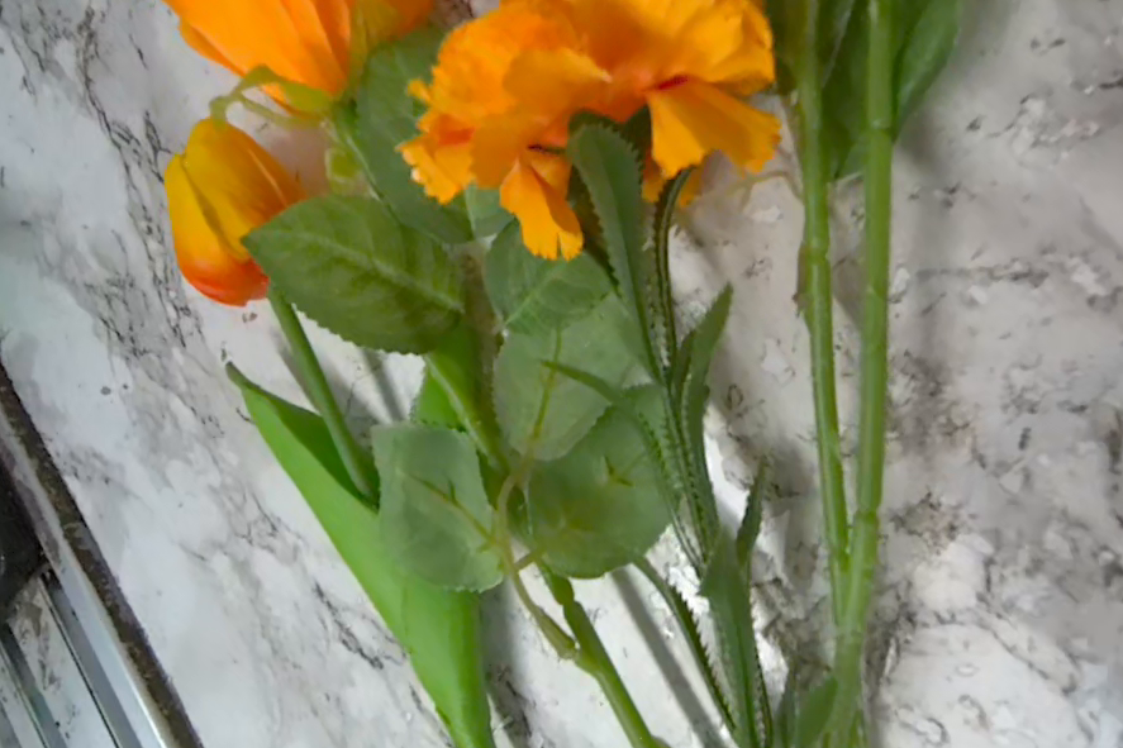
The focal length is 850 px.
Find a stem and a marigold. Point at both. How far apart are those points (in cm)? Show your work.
Stem: at (327, 405), depth ≈ 21.7 cm
Marigold: at (639, 31), depth ≈ 14.6 cm
Gap in the image plane ≈ 10.3 cm
Depth gap = 21.7 - 14.6 = 7.1 cm
Straight-line distance = sqrt(gap in the image plane^2 + depth gap^2) = sqrt(10.3^2 + 7.1^2) = 12.5 cm
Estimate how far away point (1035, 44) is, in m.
0.168
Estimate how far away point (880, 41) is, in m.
0.159
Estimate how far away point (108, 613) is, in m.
0.271
